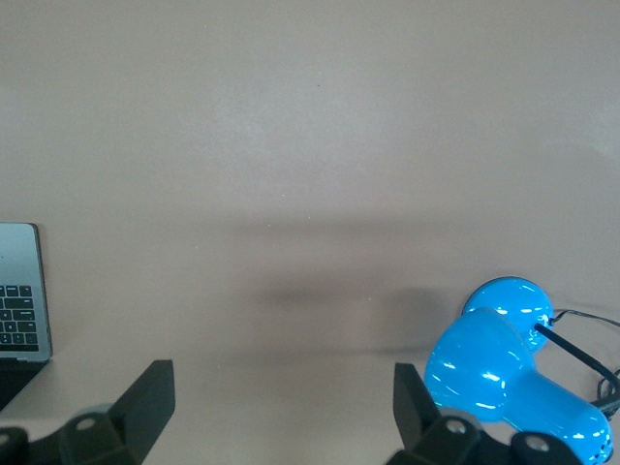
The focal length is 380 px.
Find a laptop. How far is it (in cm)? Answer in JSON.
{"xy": [24, 326], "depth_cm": 55.4}
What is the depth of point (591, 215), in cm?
55.5
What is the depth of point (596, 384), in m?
0.605
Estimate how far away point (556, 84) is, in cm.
52.1
